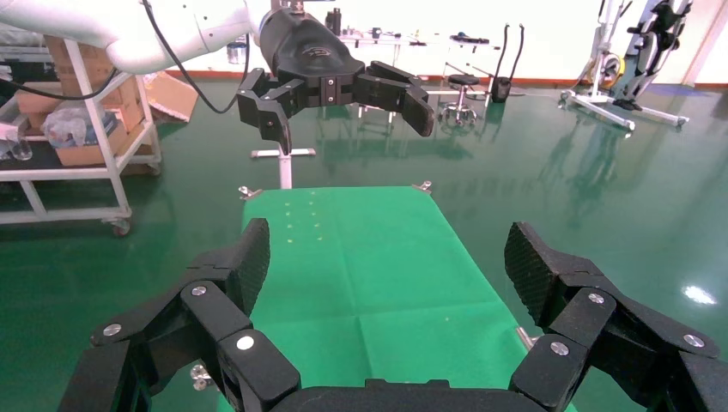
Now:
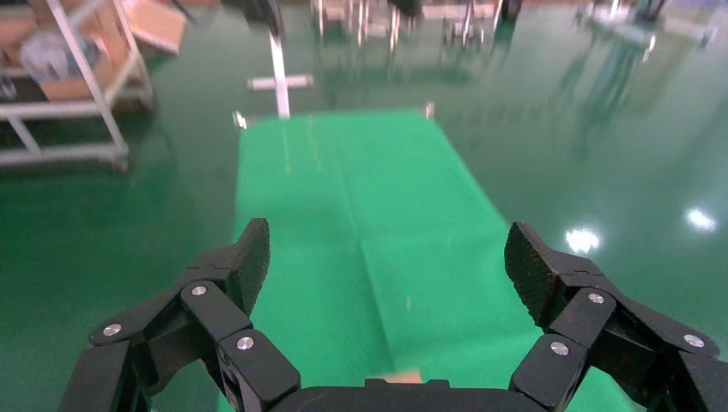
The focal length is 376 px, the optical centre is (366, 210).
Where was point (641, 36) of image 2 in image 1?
[621, 118]
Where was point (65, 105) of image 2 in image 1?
[77, 169]
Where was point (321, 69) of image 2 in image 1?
[322, 140]
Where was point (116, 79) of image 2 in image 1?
[128, 146]
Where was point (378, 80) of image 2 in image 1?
[377, 152]
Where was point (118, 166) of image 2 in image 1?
[119, 228]
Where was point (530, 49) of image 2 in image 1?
[520, 127]
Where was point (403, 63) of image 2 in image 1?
[401, 137]
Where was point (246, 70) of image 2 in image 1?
[252, 140]
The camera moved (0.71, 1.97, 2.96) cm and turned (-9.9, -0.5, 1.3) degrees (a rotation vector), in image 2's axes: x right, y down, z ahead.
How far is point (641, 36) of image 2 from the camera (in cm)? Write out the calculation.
Same point in image 1: (621, 118)
Lens distortion: small
With the camera's turn undone = (621, 118) rotated by (9.9, 0.5, -1.3) degrees = (639, 38)
Parallax in x = 639 - 641 = -2 px, too small to triangulate
Depth by eye ≈ 357.9 cm
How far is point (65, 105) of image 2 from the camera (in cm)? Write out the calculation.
Same point in image 1: (77, 169)
Lens distortion: small
With the camera's turn undone = (77, 169) rotated by (9.9, 0.5, -1.3) degrees = (71, 109)
Parallax in x = 71 - 65 = 6 px, too small to triangulate
Depth by eye ≈ 169.0 cm
